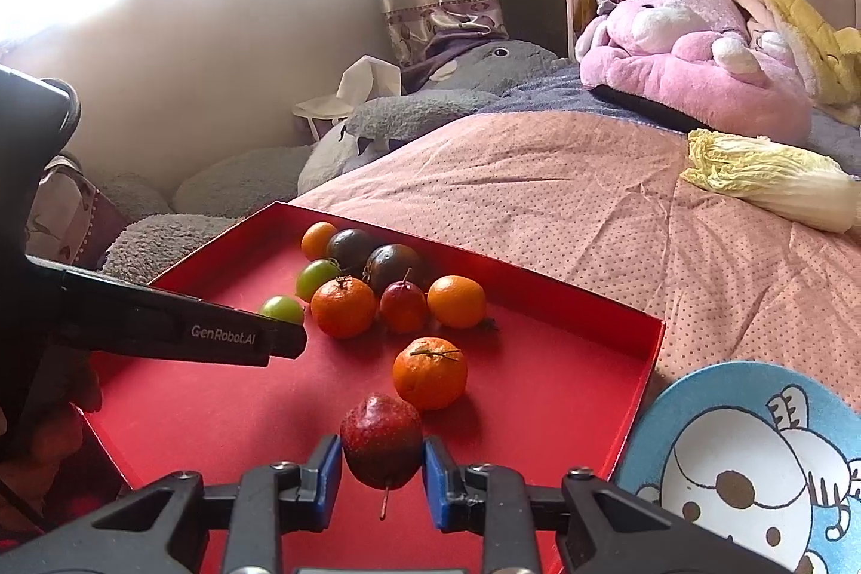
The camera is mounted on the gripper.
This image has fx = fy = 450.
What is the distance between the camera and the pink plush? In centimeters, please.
The pink plush sits about 43.9 cm away.
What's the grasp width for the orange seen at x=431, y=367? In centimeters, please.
I'd put it at 3.8 cm.
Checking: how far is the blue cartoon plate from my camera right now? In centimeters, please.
Maybe 17.9 cm.
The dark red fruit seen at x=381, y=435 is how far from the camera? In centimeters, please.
13.0 cm.
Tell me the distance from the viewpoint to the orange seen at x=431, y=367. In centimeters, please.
It's about 22.2 cm away.
